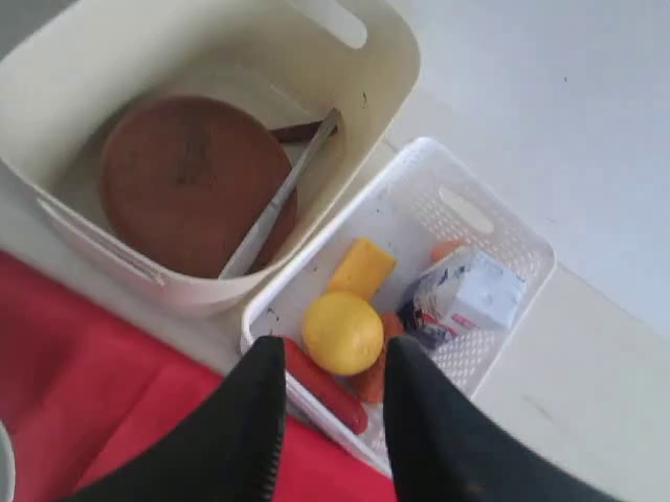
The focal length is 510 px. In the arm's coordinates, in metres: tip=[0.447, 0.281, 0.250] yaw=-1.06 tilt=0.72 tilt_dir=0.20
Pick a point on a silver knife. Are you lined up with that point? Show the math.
Silver knife: pixel (277, 205)
Going straight down, the gripper lands at: (226, 393)
Offset right in the image ≈ 0.027 m
Offset up in the image ≈ 0.141 m
Image right, in the arm's axes = (cos(yaw), sin(yaw)) = (cos(-1.06), sin(-1.06)) = (0.489, -0.872)
Image up, in the arm's axes = (-sin(yaw), cos(yaw)) = (0.872, 0.489)
Move = offset right × image right + offset up × image up = 0.027 × (0.489, -0.872) + 0.141 × (0.872, 0.489) = (0.136, 0.045) m
Goal = tip + move = (0.447, 0.281) + (0.136, 0.045) = (0.583, 0.326) m
Distance to move = √(0.136² + 0.045²) = 0.143 m
Lined up (within 0.02 m)? 0.143 ≥ 0.02, so no
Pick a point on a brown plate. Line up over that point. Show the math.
Brown plate: pixel (194, 183)
Going straight down, the gripper lands at: (226, 393)
Offset right in the image ≈ -0.037 m
Offset up in the image ≈ 0.151 m
Image right, in the arm's axes = (cos(yaw), sin(yaw)) = (cos(-1.06), sin(-1.06)) = (0.489, -0.872)
Image up, in the arm's axes = (-sin(yaw), cos(yaw)) = (0.872, 0.489)
Move = offset right × image right + offset up × image up = -0.037 × (0.489, -0.872) + 0.151 × (0.872, 0.489) = (0.114, 0.106) m
Goal = tip + move = (0.447, 0.281) + (0.114, 0.106) = (0.561, 0.387) m
Distance to move = √(0.114² + 0.106²) = 0.156 m
Lined up to begin with (within 0.02 m)? 0.156 ≥ 0.02, so no
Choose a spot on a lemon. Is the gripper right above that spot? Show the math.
Lemon: pixel (343, 333)
Going straight down, the gripper lands at: (226, 393)
Offset right in the image ≈ 0.071 m
Offset up in the image ≈ 0.039 m
Image right, in the arm's axes = (cos(yaw), sin(yaw)) = (cos(-1.06), sin(-1.06)) = (0.489, -0.872)
Image up, in the arm's axes = (-sin(yaw), cos(yaw)) = (0.872, 0.489)
Move = offset right × image right + offset up × image up = 0.071 × (0.489, -0.872) + 0.039 × (0.872, 0.489) = (0.069, -0.043) m
Goal = tip + move = (0.447, 0.281) + (0.069, -0.043) = (0.516, 0.238) m
Distance to move = √(0.069² + (-0.043)²) = 0.081 m
Lined up (within 0.02 m)? 0.081 ≥ 0.02, so no
